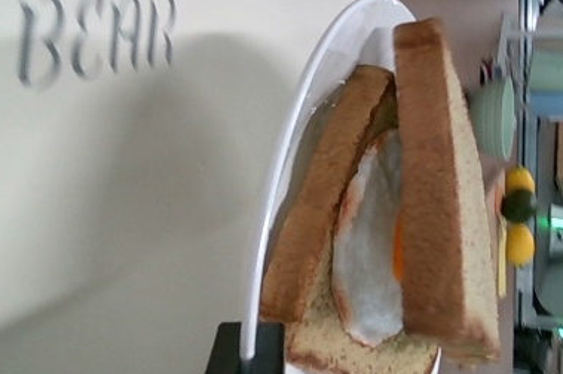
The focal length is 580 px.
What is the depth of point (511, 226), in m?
1.143
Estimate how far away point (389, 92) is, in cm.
21.2
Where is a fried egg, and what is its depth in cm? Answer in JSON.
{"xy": [367, 251], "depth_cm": 19.1}
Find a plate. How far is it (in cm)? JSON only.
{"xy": [358, 36], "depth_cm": 22.2}
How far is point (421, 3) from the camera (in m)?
0.618
